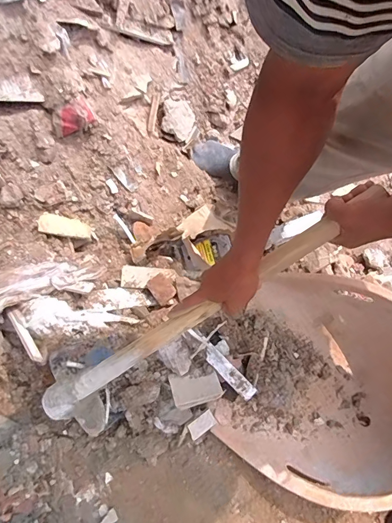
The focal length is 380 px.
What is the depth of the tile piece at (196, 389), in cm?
78.1
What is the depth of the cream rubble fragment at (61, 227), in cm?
88.1
